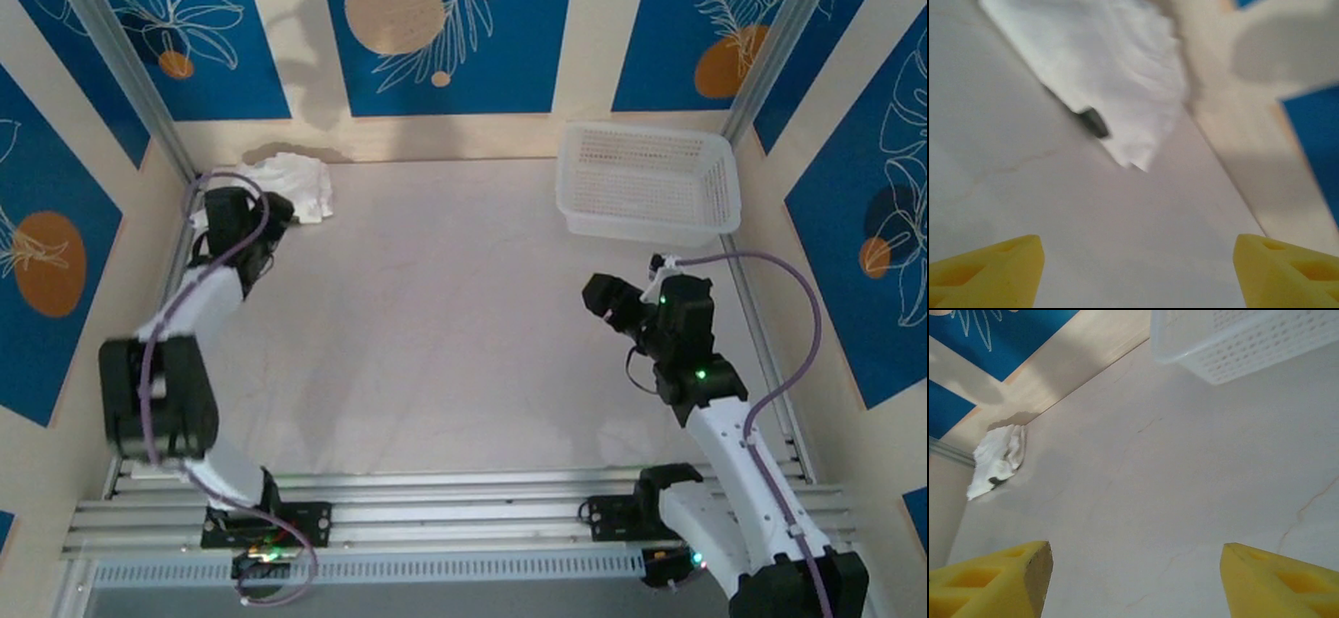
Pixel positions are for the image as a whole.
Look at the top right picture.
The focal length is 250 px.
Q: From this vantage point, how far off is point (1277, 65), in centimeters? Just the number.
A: 30.2
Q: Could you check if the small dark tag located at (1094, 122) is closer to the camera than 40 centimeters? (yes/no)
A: Yes
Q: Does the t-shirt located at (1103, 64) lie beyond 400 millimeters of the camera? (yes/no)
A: No
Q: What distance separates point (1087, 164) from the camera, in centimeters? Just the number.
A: 26.6
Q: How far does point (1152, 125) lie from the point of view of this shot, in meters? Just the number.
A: 0.284
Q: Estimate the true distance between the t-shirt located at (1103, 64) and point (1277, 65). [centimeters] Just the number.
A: 21.3
